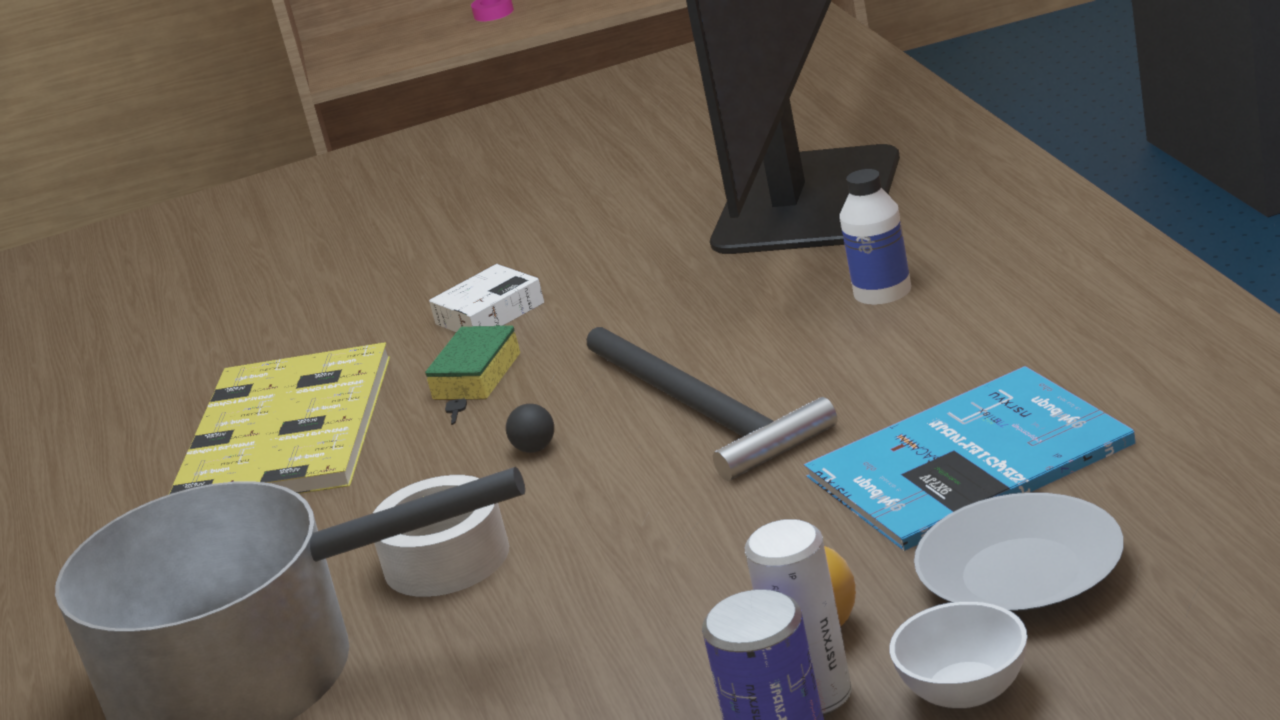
nearer the camera, the surface at [326, 458] or the plate at [1019, 551]: The plate at [1019, 551].
the monitor at [758, 114] depth: 213 centimeters.
real distance the ball at [530, 428] to the plate at [1019, 551]: 47 centimeters.
camera depth of the book at [288, 422]: 209 centimeters.
the surface at [804, 225] depth (from camera): 226 centimeters.
the monitor at [758, 114]–the book at [288, 422] distance: 52 centimeters.
